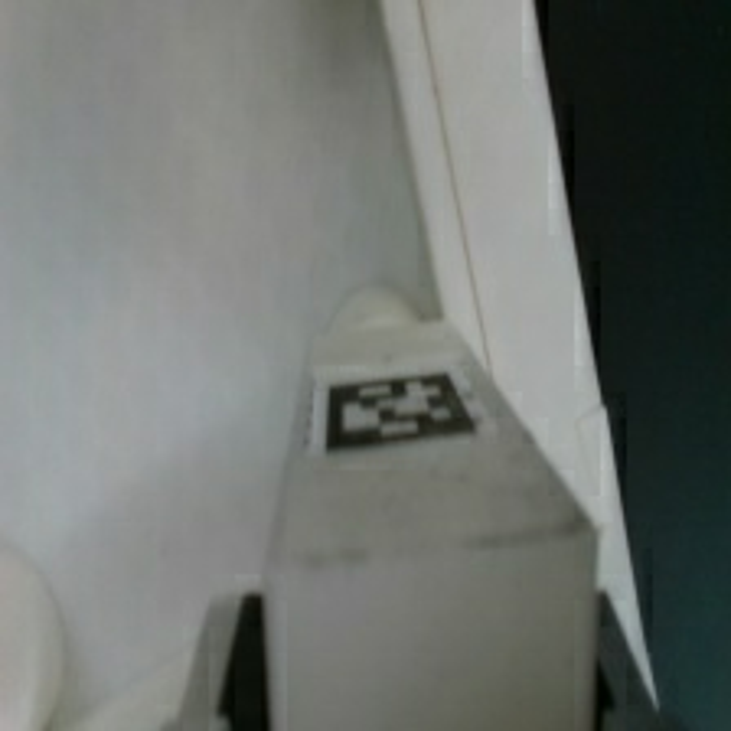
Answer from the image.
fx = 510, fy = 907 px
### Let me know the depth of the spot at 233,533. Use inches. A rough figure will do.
6 in.

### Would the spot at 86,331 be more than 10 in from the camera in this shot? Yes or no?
No.

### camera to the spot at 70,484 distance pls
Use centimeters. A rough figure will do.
14 cm.

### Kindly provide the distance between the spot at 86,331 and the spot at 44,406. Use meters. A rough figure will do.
0.02 m.

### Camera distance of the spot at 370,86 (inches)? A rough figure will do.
5 in.

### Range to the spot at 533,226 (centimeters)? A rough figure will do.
11 cm.

